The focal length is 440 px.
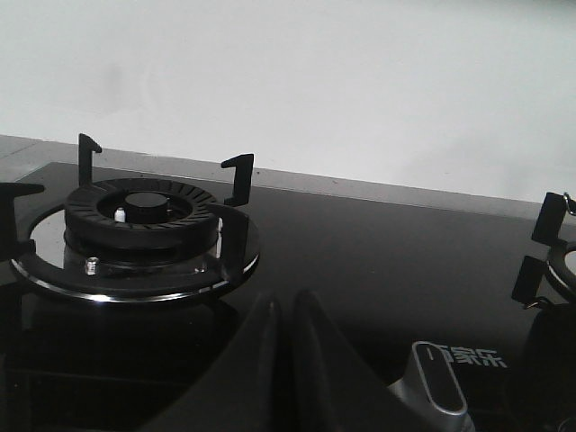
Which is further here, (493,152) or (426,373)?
(493,152)

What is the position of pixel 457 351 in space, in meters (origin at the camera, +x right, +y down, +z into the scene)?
(0.102, 0.093, 0.270)

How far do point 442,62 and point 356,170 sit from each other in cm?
17.2

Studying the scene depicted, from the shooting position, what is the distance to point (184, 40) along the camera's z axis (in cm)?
54.0

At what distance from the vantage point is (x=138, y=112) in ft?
1.862

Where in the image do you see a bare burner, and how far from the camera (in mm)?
(139, 220), 314 mm

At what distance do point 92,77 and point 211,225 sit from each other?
340 mm

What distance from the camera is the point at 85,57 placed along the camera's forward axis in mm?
542

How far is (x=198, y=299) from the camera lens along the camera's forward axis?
28.0 cm

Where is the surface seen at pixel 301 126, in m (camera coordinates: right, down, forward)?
(0.018, -0.094, 0.582)

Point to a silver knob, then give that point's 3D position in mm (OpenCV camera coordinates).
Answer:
(436,391), at (62, 81, 188)

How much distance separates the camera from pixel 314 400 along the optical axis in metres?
0.068

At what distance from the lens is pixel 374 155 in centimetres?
60.2

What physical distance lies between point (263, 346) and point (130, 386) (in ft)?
0.515

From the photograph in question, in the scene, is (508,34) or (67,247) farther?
(508,34)

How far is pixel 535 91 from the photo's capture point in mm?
582

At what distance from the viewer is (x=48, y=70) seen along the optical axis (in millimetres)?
546

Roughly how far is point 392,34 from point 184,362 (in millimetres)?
466

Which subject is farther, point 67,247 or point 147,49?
point 147,49
